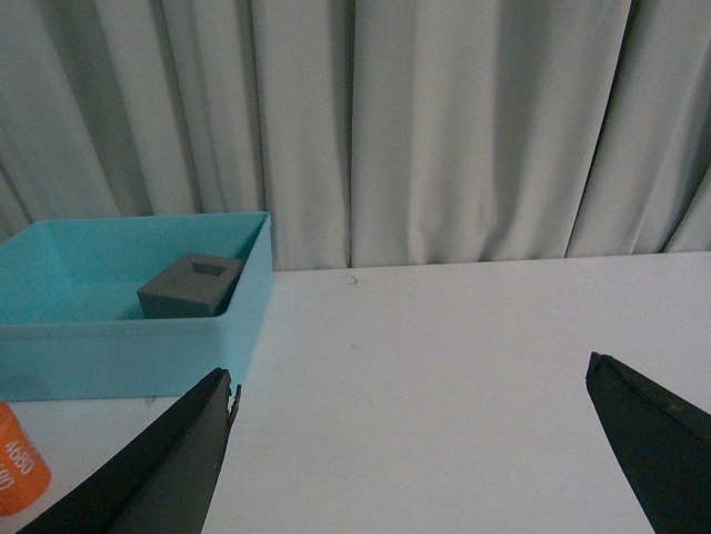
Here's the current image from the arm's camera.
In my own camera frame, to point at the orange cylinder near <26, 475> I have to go down.
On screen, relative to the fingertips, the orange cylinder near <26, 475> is lower.
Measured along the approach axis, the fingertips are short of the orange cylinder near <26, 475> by 0.140 metres.
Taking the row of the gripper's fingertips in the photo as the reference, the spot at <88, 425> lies below it.
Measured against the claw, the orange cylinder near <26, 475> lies left.
